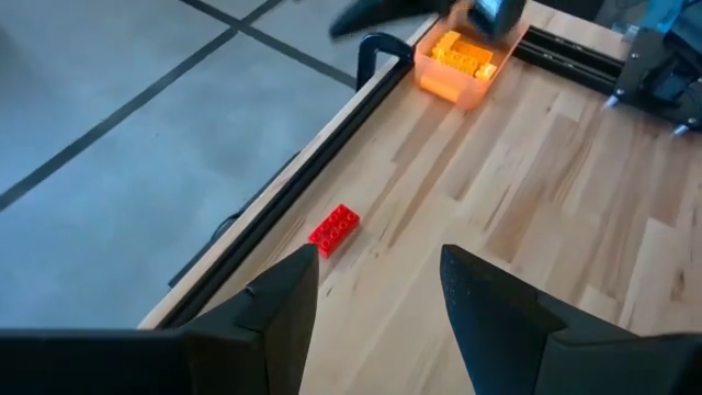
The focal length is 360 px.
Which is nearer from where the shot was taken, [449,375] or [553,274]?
[449,375]

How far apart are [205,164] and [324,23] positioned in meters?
1.099

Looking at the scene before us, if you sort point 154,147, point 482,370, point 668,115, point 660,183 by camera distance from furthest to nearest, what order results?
point 154,147 → point 668,115 → point 660,183 → point 482,370

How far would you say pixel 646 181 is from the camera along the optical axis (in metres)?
0.500

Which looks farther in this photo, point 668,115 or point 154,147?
point 154,147

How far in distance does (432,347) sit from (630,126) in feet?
1.548

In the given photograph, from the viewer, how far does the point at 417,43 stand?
585mm

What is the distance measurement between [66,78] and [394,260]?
2.114 metres

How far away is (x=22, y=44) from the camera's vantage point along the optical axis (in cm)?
186.9

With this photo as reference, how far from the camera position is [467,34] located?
628mm

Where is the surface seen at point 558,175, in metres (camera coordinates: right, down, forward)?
(0.293, -0.037, 0.502)

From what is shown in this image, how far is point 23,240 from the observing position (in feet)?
4.395

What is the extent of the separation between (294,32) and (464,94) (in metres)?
1.718

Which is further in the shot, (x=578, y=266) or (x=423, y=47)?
(x=423, y=47)

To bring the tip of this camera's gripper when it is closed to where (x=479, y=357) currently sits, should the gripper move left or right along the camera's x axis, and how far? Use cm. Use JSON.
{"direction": "right", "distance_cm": 1.9}

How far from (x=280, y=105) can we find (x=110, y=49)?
102.6 cm

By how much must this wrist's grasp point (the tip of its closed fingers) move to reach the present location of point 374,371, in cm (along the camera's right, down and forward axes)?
(1.2, 16.0, 26.2)

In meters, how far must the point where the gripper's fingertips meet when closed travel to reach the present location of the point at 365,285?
0.317

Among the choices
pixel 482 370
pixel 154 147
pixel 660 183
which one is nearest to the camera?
pixel 482 370

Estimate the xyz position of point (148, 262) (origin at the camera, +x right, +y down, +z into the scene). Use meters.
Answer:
(-0.759, 0.229, 1.309)

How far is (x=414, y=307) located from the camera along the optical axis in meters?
0.406

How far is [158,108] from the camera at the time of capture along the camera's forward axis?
5.523 ft

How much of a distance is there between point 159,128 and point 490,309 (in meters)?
1.829

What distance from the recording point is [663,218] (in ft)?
1.544

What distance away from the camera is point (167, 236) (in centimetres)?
136.2

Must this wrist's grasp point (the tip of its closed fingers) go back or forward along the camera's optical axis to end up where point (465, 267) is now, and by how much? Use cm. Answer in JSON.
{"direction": "back", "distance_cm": 2.2}

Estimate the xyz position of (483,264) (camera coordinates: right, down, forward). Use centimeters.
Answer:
(3.3, 1.6, 9.0)
